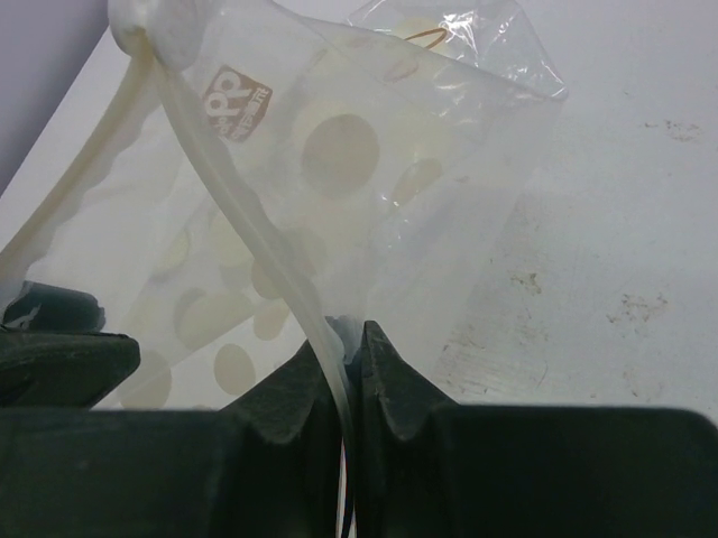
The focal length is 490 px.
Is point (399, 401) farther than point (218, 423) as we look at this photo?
Yes

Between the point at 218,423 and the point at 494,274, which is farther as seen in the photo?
the point at 494,274

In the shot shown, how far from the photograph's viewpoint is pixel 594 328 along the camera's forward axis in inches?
12.41

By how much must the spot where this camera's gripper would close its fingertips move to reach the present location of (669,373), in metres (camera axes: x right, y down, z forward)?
(0.193, 0.046, 0.146)

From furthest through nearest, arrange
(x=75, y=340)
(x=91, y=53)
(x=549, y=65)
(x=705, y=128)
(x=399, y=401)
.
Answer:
(x=91, y=53), (x=549, y=65), (x=705, y=128), (x=75, y=340), (x=399, y=401)

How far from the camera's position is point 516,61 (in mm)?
402

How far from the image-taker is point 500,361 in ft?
1.06

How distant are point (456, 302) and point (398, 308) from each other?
4.1cm

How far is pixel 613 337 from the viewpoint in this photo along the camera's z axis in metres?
0.31

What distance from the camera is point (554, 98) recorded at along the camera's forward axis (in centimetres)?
37.9

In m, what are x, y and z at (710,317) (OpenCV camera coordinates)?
(0.220, 0.030, 0.301)

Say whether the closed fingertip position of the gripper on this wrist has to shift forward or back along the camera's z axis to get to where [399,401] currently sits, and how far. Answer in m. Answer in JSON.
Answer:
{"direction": "back", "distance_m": 0.067}

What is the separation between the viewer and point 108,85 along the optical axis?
0.52m

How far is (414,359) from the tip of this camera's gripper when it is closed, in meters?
0.20

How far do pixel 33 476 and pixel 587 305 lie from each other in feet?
1.11

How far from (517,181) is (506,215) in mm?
30

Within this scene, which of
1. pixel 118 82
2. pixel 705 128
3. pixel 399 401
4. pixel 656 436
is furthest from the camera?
pixel 118 82

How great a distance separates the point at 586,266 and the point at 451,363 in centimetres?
11.4

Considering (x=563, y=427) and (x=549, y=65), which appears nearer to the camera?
(x=563, y=427)

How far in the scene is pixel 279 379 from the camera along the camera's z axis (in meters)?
0.09

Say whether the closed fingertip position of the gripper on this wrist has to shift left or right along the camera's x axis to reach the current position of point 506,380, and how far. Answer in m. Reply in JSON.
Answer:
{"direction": "right", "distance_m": 0.099}

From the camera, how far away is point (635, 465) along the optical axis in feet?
0.10

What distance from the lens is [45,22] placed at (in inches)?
20.52

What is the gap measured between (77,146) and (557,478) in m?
0.57

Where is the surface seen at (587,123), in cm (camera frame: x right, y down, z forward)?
(17.5, -11.1, 37.1)

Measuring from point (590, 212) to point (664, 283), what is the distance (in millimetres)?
67

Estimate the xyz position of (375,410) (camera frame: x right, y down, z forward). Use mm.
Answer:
(3, 23, 79)
